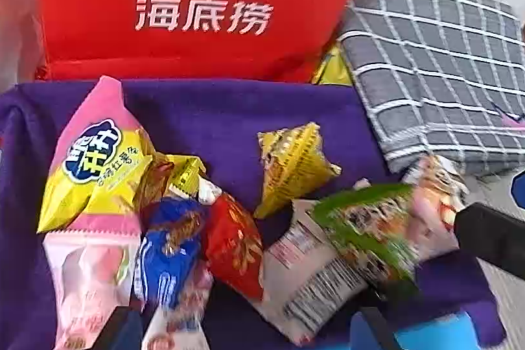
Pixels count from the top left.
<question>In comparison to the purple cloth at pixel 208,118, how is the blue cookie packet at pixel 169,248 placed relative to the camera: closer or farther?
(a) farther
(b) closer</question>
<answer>(b)</answer>
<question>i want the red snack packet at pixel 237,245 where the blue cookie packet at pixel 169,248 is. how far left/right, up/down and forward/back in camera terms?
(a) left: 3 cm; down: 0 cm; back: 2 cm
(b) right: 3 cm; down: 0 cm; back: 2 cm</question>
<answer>(a)</answer>
